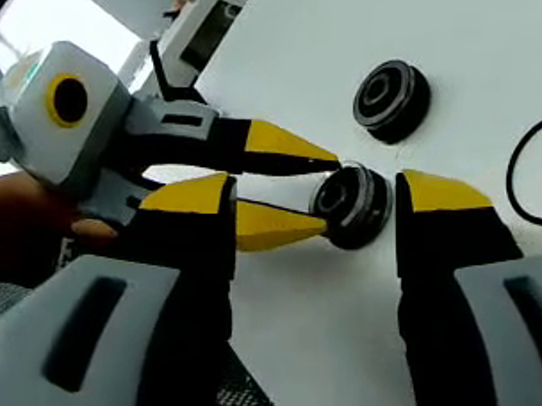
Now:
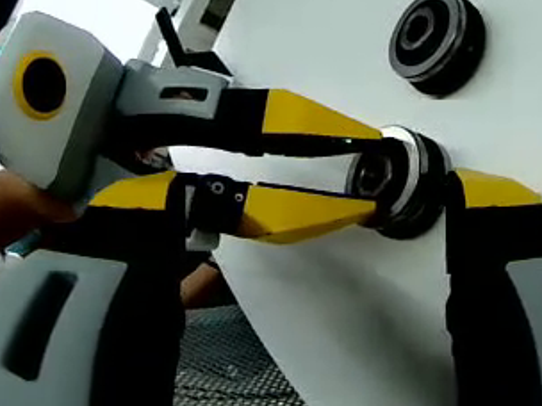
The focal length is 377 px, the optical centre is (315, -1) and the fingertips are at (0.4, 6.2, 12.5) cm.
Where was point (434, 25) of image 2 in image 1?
[389, 87]
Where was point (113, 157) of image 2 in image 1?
[115, 168]
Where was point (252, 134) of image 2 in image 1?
[236, 152]
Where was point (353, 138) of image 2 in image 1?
[316, 158]
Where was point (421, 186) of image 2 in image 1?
[367, 206]
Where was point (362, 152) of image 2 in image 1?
[324, 180]
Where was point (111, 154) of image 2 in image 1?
[113, 165]
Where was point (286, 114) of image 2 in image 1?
[264, 139]
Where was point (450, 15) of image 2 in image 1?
[402, 80]
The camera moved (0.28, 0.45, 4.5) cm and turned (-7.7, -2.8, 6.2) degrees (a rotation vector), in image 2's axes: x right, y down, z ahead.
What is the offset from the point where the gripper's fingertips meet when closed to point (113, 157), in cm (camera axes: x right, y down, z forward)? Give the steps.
In image 1: (115, 168)
Lens distortion: large, but it has little effect on this depth
With the camera's turn undone = (115, 168) rotated by (7.7, 2.8, -6.2) degrees = (163, 125)
Parallax in x = 163 - 113 = 50 px
Pixels from centre = 163 - 315 = -152 px
Depth = (focal length * move right - pixels from centre * move ahead) / parallax = (377 * 0.28 - (-152) * 4.5) / 50 = (105.56 - (-684)) / 50 = 789.56 / 50 = 15.8 cm
Right of the camera: about -10.2 cm
Down from the camera: about 8.0 cm
Offset = (right, down, depth) - fingertips = (-10.2, 8.0, 15.8) - (0.4, 6.2, 12.5) = (-10.6, 1.8, 3.3) cm
Between the fingers? no
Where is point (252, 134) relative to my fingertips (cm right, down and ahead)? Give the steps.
In image 1: (236, 152)
Lens distortion: too large to triangulate
Estimated depth: about 14.2 cm
Right of the camera: about -2.5 cm
Down from the camera: about 5.4 cm
Offset = (right, down, depth) - fingertips = (-2.5, 5.4, 14.2) - (0.4, 6.2, 12.5) = (-2.9, -0.8, 1.7) cm
Between the fingers? no
